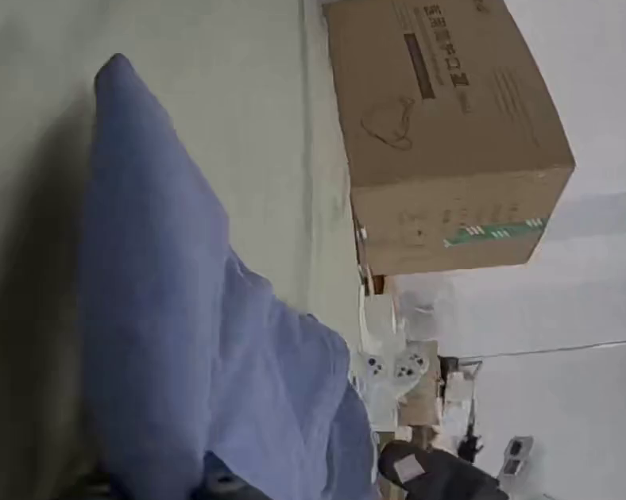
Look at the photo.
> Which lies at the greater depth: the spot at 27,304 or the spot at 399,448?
spot at 399,448
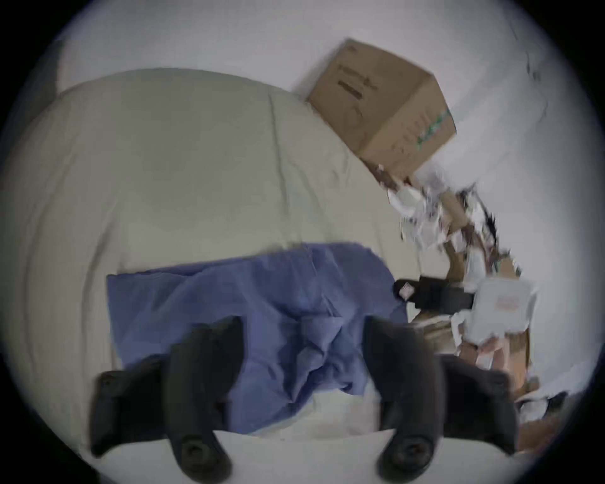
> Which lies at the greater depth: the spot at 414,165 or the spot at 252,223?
spot at 414,165
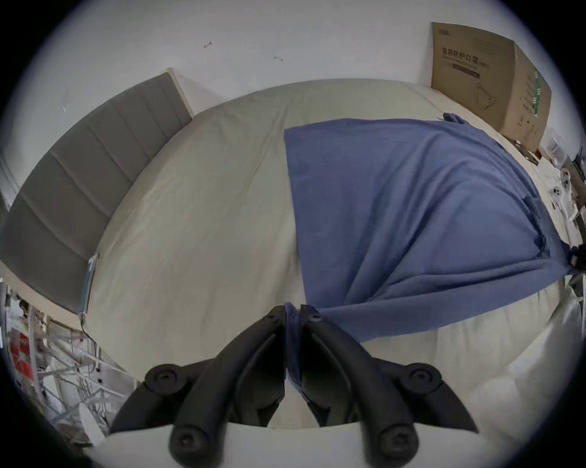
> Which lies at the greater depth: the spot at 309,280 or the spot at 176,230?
spot at 176,230
